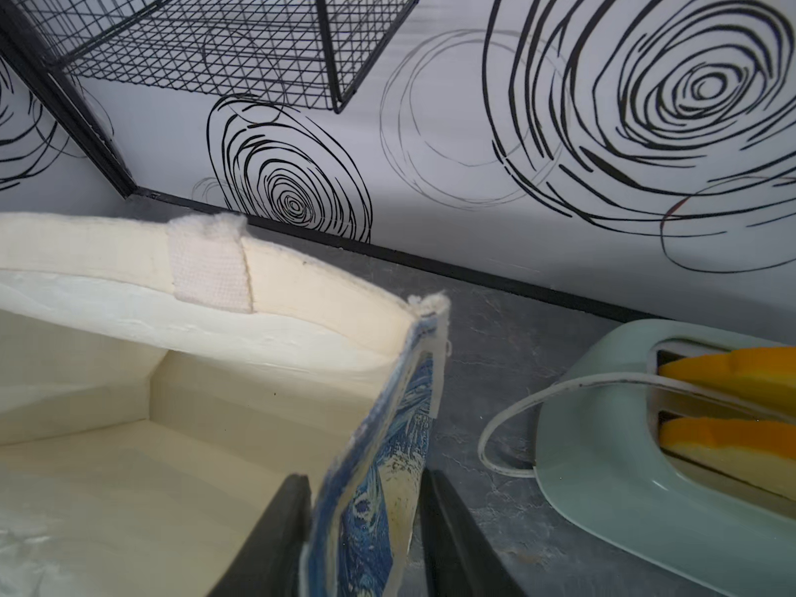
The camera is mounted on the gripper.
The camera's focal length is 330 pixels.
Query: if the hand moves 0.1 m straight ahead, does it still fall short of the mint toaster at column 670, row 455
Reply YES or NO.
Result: NO.
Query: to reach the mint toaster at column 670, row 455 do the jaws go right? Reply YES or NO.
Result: YES.
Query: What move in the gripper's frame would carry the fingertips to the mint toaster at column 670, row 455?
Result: 0.184 m to the right, 0.081 m down, 0.079 m forward.
